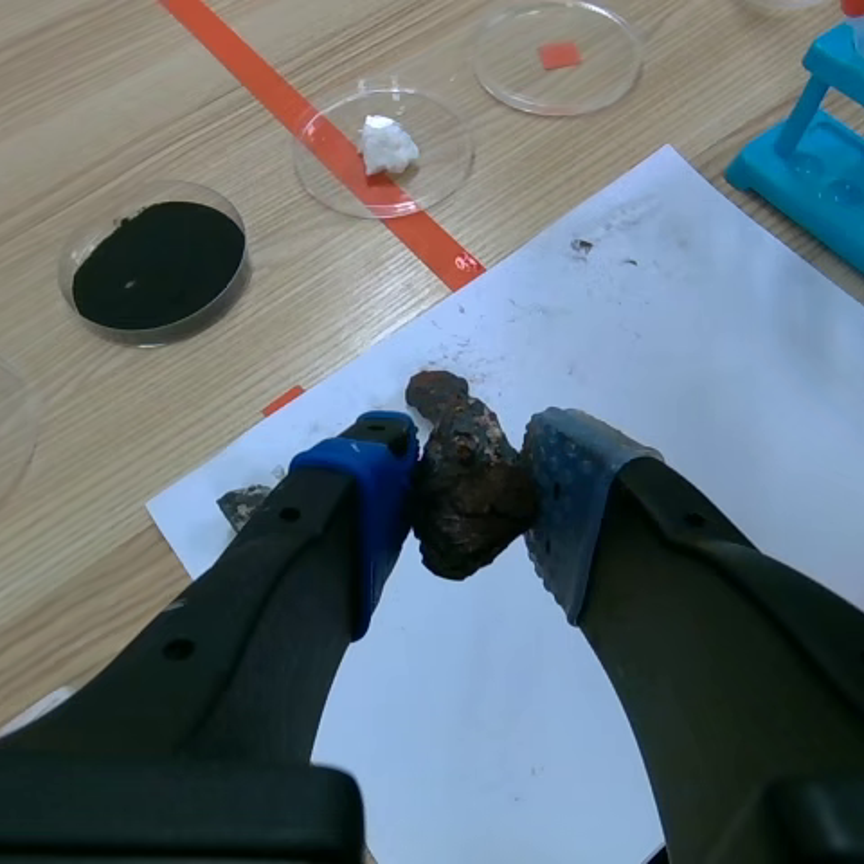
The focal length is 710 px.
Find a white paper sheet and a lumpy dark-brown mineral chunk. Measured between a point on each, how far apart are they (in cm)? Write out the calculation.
White paper sheet: at (688, 414), depth ≈ 29.1 cm
Lumpy dark-brown mineral chunk: at (458, 476), depth ≈ 14.0 cm
Gap across the image ≈ 10.8 cm
Depth gap = 29.1 - 14.0 = 15.1 cm
Distance = sqrt(gap across the image^2 + depth gap^2) = sqrt(10.8^2 + 15.1^2) = 18.6 cm
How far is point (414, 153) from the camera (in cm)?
34.9
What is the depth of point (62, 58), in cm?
40.6
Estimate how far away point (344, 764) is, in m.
0.240
